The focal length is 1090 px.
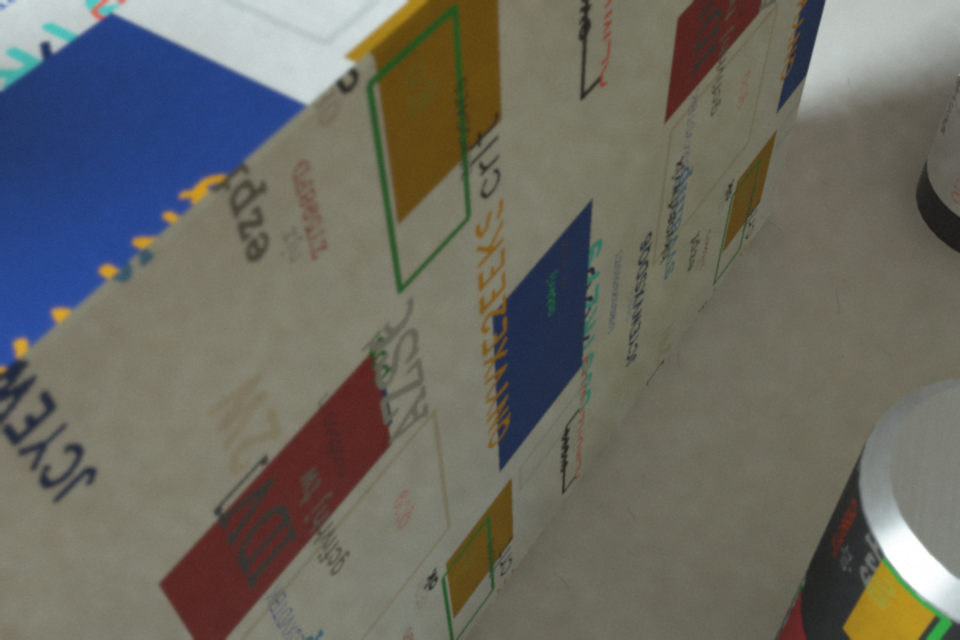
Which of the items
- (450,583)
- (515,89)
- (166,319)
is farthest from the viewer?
(450,583)

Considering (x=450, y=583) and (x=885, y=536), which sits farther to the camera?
(x=450, y=583)

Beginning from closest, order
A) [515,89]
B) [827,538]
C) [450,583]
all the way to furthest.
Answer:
[515,89] → [827,538] → [450,583]

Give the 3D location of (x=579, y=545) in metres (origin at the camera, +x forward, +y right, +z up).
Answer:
(0.330, 0.030, -0.068)

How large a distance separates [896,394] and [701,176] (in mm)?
112

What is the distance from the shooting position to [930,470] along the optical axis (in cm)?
19.0

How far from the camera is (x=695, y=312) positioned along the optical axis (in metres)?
0.376

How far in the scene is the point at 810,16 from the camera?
328 mm

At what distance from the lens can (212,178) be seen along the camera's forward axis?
131 mm

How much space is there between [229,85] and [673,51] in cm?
12.8

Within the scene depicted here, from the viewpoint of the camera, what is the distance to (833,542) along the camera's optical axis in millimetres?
210

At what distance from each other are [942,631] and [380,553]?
10.8 cm

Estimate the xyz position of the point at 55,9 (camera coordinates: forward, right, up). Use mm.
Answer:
(153, -60, 44)

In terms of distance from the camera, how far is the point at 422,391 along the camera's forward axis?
208 mm

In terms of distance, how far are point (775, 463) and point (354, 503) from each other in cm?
18.3

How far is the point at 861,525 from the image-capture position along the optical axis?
0.633ft

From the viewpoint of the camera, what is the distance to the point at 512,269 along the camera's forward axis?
8.62 inches

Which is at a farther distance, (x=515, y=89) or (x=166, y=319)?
(x=515, y=89)

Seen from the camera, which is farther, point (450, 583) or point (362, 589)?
point (450, 583)

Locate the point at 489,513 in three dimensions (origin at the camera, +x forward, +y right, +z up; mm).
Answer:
(279, 2, -49)

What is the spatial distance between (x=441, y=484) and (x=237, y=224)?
116mm

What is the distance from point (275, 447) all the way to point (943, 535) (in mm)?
111

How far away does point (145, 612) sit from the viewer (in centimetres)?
15.9
